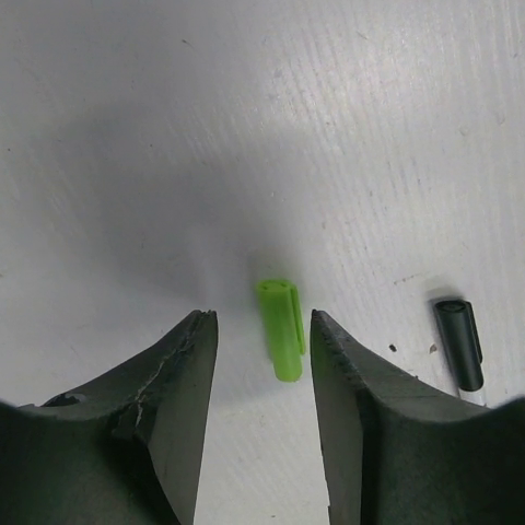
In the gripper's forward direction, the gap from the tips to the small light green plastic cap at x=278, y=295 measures 0.8 centimetres.
